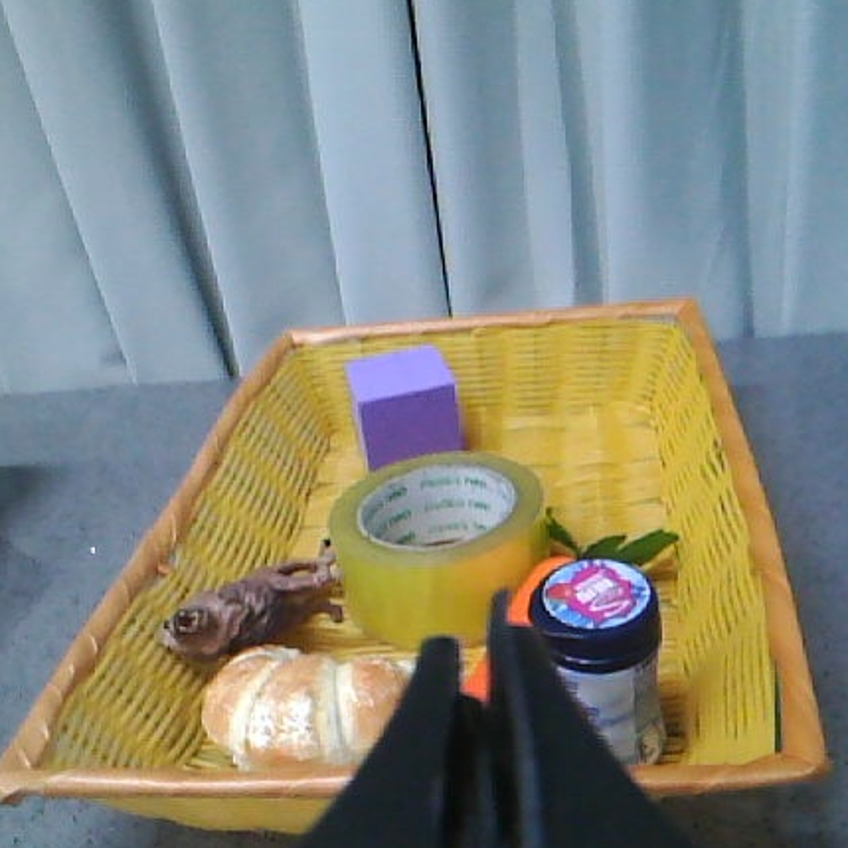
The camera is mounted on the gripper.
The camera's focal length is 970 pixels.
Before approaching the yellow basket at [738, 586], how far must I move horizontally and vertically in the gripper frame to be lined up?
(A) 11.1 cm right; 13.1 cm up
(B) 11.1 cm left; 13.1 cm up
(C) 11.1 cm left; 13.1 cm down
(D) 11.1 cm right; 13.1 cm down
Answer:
(D)
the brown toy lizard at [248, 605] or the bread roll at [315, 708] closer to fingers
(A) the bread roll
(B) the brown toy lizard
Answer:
(A)
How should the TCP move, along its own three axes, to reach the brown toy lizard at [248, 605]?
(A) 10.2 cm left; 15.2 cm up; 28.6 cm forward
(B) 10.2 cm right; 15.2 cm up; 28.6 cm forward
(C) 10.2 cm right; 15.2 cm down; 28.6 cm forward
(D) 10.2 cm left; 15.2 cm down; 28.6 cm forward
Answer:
(D)
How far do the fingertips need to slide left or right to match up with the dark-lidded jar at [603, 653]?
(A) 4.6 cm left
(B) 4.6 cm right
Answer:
(B)
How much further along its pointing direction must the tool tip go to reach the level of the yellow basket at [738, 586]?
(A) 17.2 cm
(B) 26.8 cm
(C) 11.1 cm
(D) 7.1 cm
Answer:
(B)
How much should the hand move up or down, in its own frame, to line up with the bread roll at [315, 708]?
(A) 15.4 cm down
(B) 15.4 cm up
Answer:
(A)
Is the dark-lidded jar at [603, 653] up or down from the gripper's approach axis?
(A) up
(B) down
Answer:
(B)
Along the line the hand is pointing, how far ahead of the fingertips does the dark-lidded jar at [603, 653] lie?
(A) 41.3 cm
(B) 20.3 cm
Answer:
(B)
